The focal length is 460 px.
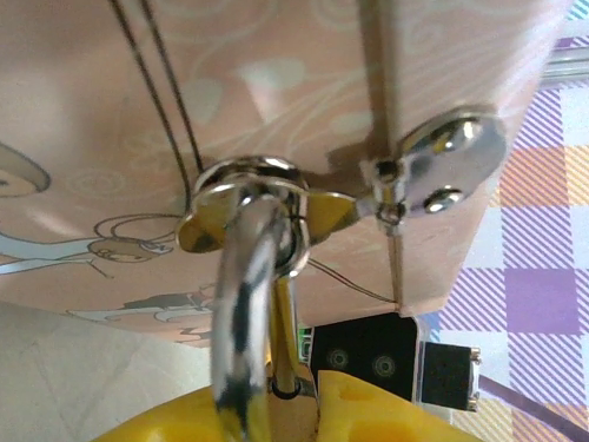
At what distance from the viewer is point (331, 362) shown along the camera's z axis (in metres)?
0.187

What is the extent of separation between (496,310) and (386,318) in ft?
1.742

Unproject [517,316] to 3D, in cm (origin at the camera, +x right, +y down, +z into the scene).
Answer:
(30.5, 13.1, 64.1)

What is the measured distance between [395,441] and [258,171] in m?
0.046

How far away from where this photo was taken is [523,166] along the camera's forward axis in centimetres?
68.5

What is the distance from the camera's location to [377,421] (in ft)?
0.233

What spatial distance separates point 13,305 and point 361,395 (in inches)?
4.25

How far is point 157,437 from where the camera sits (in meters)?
0.068

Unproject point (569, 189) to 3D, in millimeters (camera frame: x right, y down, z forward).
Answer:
(387, -45, 665)

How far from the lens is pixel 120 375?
0.184 meters

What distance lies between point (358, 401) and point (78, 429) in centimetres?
12.6

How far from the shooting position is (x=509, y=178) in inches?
26.99

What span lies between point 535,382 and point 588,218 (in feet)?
0.773

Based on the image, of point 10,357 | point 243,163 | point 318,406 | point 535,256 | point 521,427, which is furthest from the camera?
point 535,256

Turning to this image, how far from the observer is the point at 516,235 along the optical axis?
0.666 meters

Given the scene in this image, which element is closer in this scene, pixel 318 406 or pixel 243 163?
pixel 243 163

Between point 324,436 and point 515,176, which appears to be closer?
point 324,436

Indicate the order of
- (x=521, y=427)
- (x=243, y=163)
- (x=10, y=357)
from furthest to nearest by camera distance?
1. (x=521, y=427)
2. (x=10, y=357)
3. (x=243, y=163)

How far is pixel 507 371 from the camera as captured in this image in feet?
2.061

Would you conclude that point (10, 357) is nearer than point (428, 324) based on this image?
Yes

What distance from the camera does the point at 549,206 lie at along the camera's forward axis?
665mm

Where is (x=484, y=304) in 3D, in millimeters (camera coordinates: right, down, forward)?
(265, 117, 654)

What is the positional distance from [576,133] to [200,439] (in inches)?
29.78
